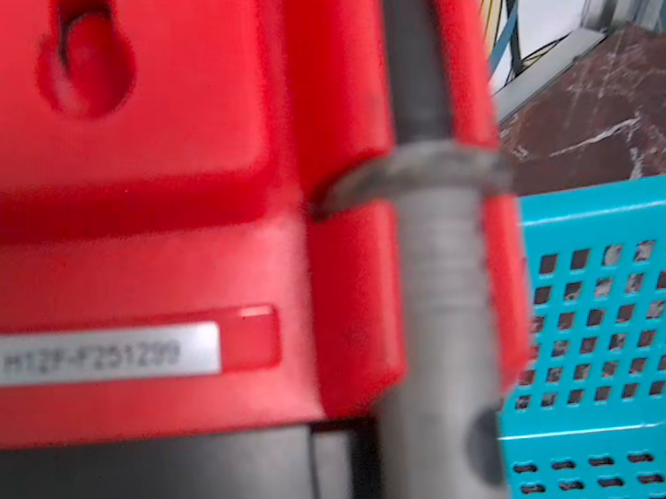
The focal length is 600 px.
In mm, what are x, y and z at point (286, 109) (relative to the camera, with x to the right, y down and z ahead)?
(-5, -13, 61)

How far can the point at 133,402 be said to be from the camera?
5.4cm

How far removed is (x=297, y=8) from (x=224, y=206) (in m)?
0.019

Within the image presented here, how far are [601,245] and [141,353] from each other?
22.7cm

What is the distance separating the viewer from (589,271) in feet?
0.851

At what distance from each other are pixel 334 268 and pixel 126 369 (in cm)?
2.1

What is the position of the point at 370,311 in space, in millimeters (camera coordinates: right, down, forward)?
(3, 5, 54)

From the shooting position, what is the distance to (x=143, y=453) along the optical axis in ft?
0.177

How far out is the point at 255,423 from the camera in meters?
0.057

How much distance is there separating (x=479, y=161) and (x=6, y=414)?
0.158ft

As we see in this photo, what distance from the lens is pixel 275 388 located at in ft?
0.189

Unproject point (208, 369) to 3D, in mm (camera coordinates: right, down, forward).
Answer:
(-12, 11, 56)

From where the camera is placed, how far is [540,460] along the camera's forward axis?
0.293 m

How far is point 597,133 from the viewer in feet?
1.457

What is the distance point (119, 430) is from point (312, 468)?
19 millimetres

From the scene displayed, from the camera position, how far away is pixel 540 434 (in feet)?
0.985

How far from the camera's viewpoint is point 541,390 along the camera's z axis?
0.287 meters

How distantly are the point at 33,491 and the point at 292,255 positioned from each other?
0.033 meters
